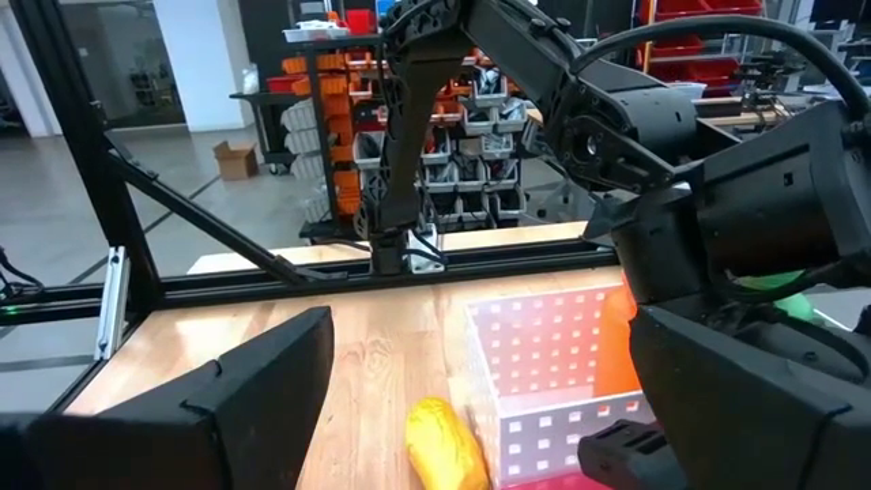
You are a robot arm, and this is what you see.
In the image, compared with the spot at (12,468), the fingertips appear higher.
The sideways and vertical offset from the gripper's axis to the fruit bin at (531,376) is 8 cm to the right and 23 cm down.
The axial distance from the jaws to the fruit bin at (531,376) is 28 cm.
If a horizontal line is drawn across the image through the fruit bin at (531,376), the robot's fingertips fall above it.
